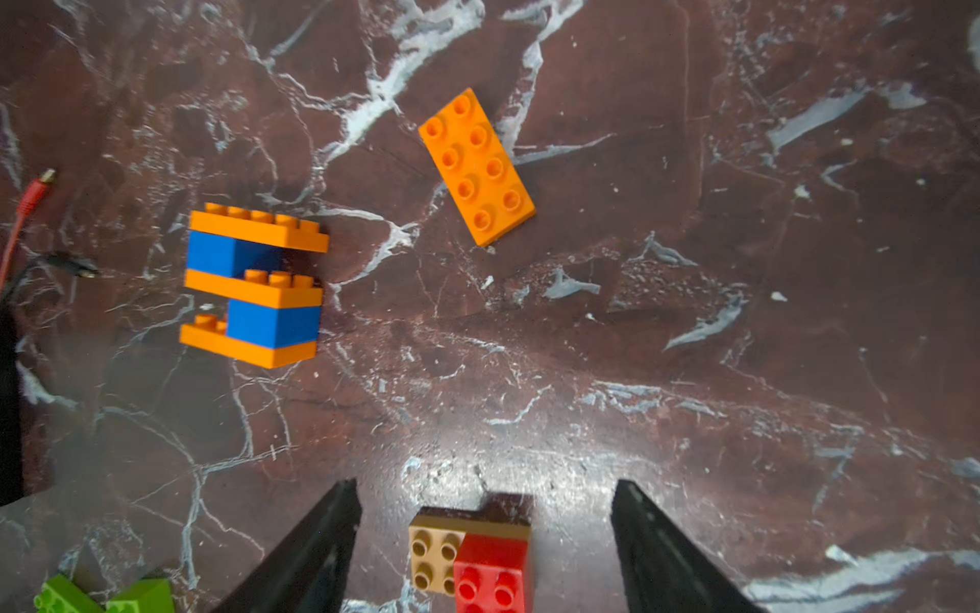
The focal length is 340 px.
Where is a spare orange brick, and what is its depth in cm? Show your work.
Location: (476, 166)
Edges: (443, 108), (509, 231)
Span in the image = √((509 - 443)² + (231 - 108)²) = 140 px
Physical span ≈ 6.5 cm
Distance from the camera = focal length × physical span / span in the image = 340 × 6.5 / 140 = 15.8 cm
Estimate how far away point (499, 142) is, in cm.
16.3
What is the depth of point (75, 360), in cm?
26.5
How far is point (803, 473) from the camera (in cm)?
14.3
